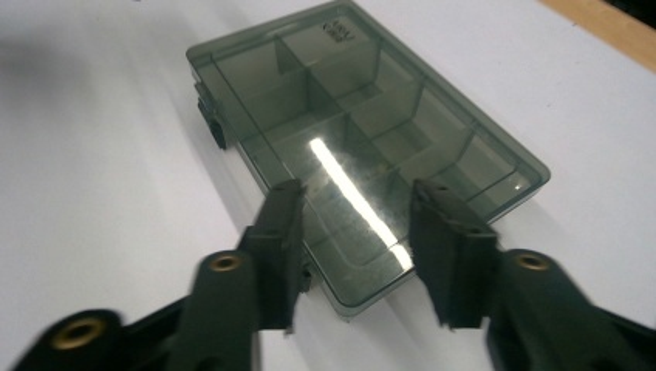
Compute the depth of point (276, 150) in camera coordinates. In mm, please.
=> 190 mm.
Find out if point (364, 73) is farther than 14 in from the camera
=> No.
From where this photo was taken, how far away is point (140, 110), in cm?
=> 26.2 cm.
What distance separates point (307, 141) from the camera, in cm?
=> 19.6 cm.
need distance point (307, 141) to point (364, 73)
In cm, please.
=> 9.5 cm.
